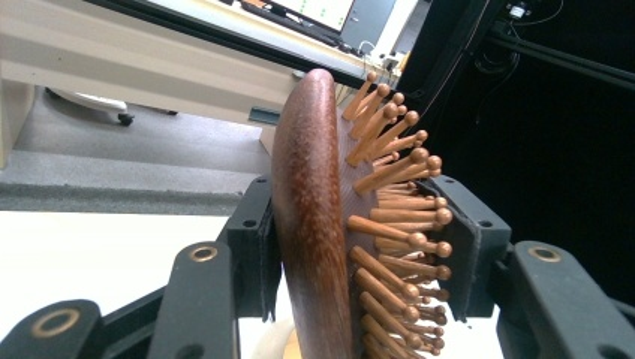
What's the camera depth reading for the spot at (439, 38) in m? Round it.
1.2 metres
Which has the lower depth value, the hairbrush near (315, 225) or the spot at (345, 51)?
the hairbrush near (315, 225)
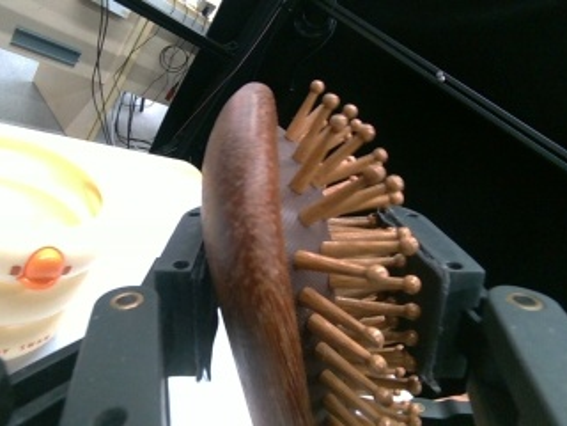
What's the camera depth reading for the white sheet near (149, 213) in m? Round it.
0.4 metres
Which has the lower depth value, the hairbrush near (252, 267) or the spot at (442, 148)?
the hairbrush near (252, 267)
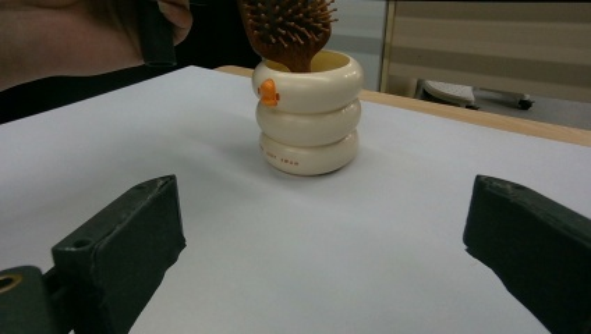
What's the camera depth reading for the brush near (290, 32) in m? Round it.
0.3 metres
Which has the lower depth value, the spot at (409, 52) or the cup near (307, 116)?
the cup near (307, 116)
